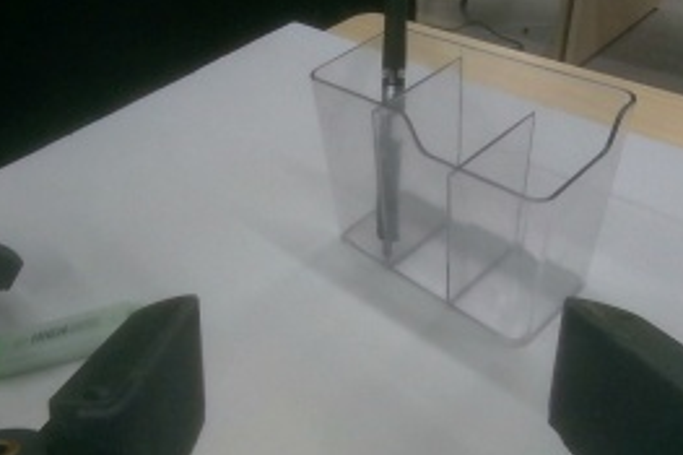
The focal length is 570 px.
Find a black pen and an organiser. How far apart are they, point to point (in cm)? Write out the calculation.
Black pen: at (393, 53), depth ≈ 27.7 cm
Organiser: at (473, 165), depth ≈ 23.6 cm
Offset in the image plane ≈ 7.1 cm
Depth offset = 27.7 − 23.6 = 4.1 cm
Straight-line distance = √(offset in the image plane² + depth offset²) = √(7.1² + 4.1²) = 8.2 cm
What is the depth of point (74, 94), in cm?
70.2
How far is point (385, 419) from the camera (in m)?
0.250
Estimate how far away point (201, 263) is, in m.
0.338
